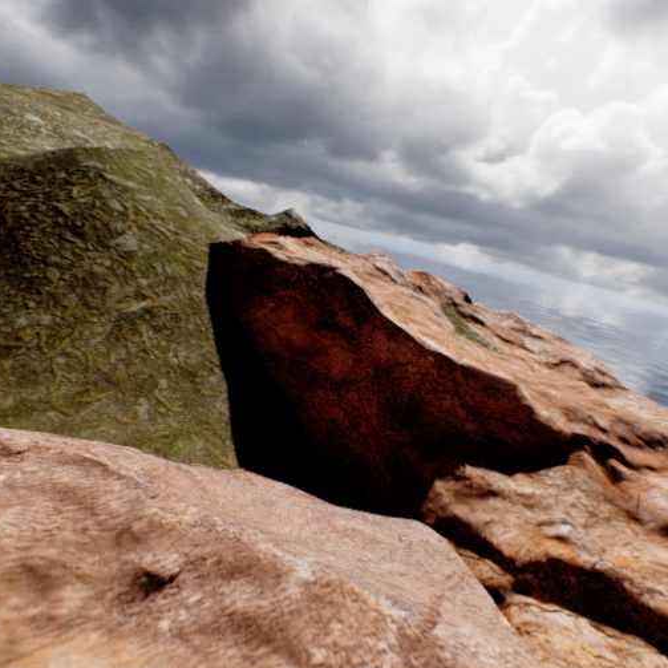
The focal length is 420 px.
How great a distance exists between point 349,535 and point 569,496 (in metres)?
13.0

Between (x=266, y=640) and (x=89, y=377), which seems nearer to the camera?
(x=266, y=640)

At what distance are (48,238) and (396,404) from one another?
20.7m

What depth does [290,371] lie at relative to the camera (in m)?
25.3

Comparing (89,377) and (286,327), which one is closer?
(89,377)

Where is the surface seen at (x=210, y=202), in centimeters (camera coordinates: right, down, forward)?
(-1623, -1707, 5683)

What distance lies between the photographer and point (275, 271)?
26813mm

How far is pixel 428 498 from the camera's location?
20.8 metres

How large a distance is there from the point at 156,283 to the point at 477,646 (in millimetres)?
22178

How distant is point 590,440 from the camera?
25216mm

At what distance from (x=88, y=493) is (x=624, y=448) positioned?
28.9m

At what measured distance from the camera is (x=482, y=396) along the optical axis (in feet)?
78.7

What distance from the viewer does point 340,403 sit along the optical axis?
2355cm

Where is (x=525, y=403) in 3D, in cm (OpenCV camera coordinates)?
(1111, 409, 2463)

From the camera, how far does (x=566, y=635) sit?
51.8 ft

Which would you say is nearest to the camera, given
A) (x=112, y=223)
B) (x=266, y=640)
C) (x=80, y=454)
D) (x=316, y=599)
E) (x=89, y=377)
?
(x=266, y=640)

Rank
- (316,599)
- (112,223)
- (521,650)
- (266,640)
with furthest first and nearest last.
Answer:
(112,223) → (521,650) → (316,599) → (266,640)

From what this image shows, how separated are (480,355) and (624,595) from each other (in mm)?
15741

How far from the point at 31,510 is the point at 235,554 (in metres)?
6.15

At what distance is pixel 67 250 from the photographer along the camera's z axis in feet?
74.7

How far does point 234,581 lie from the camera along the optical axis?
11290mm

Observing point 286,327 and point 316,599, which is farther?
point 286,327

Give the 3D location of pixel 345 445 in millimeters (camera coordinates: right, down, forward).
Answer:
(652, 6100, 22667)
